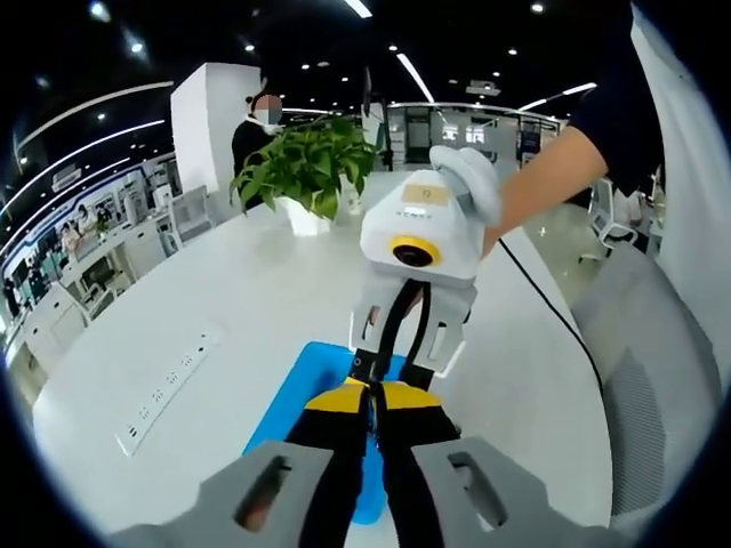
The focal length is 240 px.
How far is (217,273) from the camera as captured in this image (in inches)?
20.84

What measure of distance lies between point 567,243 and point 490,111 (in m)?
4.05

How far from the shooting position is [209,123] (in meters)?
1.96

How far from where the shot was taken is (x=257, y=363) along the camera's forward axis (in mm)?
292

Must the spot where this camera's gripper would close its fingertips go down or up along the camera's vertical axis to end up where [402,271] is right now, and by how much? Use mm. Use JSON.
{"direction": "up", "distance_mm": 61}

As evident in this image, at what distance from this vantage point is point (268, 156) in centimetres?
54.0

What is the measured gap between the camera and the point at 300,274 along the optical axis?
19.17 inches

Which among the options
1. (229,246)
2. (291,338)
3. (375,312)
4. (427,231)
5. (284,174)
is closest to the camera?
(427,231)

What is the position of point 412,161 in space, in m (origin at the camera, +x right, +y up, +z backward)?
(1.071, 2.876, -5.563)

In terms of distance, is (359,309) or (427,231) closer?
(427,231)

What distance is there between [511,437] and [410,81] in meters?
5.61

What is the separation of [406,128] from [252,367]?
6258 millimetres

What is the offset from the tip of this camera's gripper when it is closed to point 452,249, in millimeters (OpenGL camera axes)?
(40, 72, -6)

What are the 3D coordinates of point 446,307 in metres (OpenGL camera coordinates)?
(0.051, -0.022, -0.158)

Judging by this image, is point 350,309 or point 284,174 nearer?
point 350,309

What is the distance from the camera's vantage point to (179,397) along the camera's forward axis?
0.742 feet

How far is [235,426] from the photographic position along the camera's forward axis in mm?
207

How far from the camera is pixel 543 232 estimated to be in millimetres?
2681

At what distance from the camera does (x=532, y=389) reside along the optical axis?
8.52 inches

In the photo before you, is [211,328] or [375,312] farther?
[211,328]

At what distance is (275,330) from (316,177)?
0.37 meters

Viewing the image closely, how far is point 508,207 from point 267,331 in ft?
1.19

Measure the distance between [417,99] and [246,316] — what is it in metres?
6.18

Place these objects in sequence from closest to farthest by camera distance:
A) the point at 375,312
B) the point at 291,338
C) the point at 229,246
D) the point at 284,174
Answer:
the point at 375,312 < the point at 291,338 < the point at 284,174 < the point at 229,246

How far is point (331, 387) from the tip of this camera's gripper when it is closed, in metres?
0.17

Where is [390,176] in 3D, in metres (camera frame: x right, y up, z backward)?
(0.127, 0.642, -1.473)

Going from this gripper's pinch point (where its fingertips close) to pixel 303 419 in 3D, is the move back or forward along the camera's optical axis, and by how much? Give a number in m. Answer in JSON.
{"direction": "back", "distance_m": 0.044}
